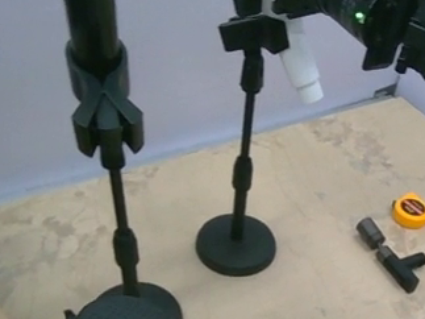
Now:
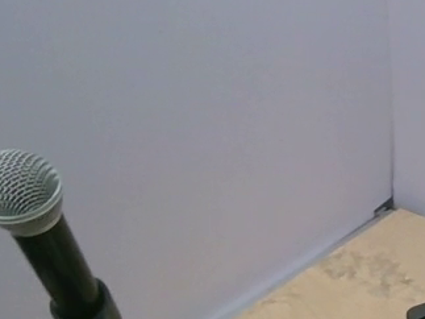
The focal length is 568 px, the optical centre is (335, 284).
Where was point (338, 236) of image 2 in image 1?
[334, 103]
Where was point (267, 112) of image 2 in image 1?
out of view
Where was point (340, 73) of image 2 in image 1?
out of view
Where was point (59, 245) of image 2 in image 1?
out of view
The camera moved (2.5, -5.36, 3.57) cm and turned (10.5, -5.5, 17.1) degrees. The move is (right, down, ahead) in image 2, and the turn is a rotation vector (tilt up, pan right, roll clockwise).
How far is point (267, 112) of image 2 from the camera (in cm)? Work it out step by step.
In image 1: out of view, so can't triangulate
Estimated depth ≈ 85.7 cm
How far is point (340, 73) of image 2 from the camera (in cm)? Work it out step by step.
In image 1: out of view, so can't triangulate
Estimated depth ≈ 93.0 cm
